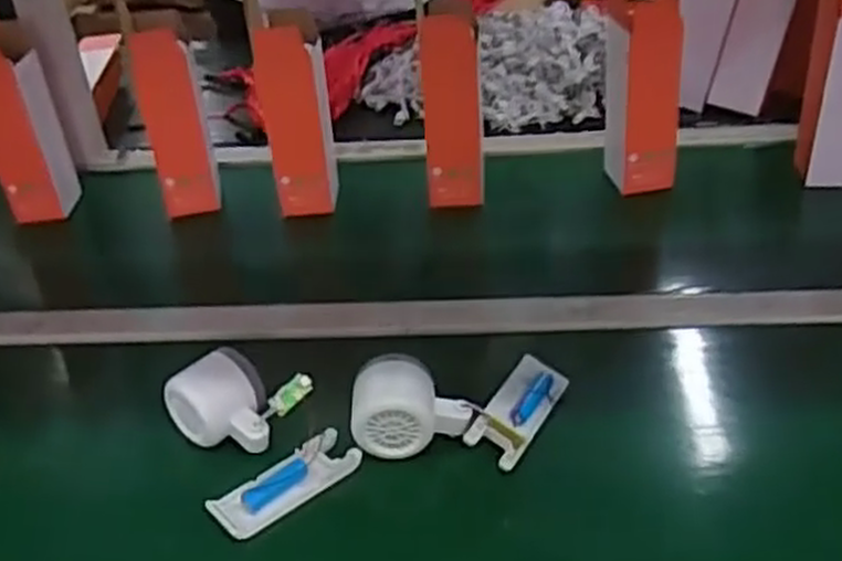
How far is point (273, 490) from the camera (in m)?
0.594
